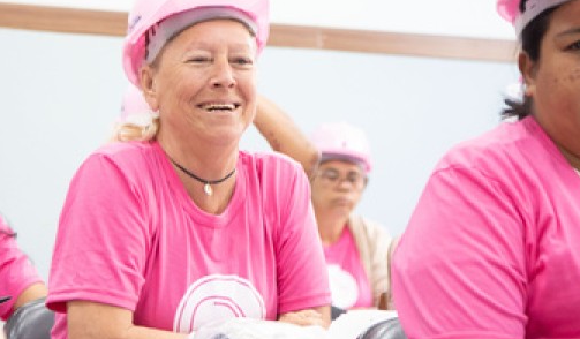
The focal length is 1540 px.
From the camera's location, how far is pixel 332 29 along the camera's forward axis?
7.07 meters

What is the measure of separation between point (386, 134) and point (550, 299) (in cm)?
486

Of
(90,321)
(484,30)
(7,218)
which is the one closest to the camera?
(90,321)

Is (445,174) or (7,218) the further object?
(7,218)

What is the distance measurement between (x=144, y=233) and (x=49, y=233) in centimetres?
327

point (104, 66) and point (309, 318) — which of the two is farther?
point (104, 66)

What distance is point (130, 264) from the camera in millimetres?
3246

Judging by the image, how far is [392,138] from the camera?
7276 mm

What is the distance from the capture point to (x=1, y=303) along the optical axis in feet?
16.1

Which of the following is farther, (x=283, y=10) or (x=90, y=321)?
(x=283, y=10)

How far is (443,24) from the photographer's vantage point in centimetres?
740

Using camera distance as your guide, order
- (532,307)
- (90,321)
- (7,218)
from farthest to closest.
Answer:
(7,218)
(90,321)
(532,307)

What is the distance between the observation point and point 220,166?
3.44 metres

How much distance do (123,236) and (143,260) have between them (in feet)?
0.27

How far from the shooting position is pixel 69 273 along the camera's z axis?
10.6 ft

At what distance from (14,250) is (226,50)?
181 cm

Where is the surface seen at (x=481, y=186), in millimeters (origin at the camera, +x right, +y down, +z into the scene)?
(301, 26, 2454)

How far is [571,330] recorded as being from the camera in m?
2.42

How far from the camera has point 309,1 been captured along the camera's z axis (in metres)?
7.07

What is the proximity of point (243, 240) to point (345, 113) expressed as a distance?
3.75 metres

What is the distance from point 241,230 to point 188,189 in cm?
15

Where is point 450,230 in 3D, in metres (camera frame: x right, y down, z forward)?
(0.25, 0.09, 2.42)

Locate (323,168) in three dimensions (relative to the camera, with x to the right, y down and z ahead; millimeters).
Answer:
(146, -3, 6820)
